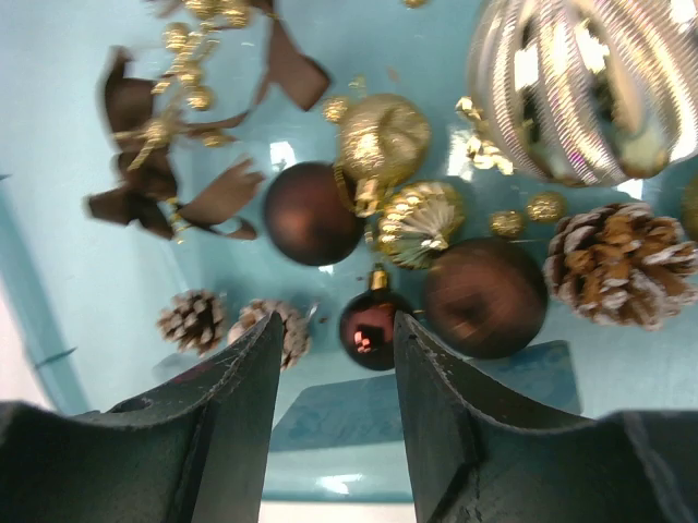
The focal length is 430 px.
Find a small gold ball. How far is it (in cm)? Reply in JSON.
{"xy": [546, 207], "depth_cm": 17.5}
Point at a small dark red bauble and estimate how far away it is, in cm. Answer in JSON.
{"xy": [485, 293], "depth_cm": 15.3}
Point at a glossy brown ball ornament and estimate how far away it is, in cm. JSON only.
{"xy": [366, 320], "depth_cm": 18.8}
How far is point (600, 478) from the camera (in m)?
0.037
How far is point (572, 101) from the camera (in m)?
0.124
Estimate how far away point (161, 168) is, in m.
0.250
